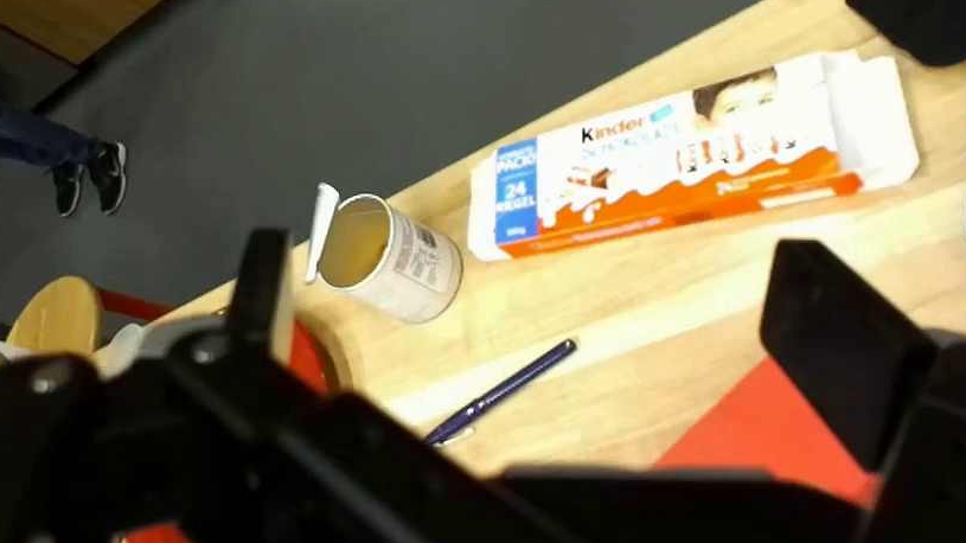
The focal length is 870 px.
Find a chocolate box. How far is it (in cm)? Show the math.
Position in the image: (669, 163)
Edges: (470, 193), (907, 109)
Size in pixels = √((907 − 470)² + (193 − 109)²) = 445 px
Actual size ≈ 30.4 cm
Distance = focal length × actual size ÷ size in pixels = 870 × 30.4 ÷ 445 = 59.4 cm
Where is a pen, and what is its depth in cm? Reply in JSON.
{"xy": [501, 393], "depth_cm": 62.8}
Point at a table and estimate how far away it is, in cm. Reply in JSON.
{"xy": [633, 383], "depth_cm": 57.0}
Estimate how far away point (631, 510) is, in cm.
8.9
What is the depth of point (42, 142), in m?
3.843
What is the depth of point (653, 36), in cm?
207.3
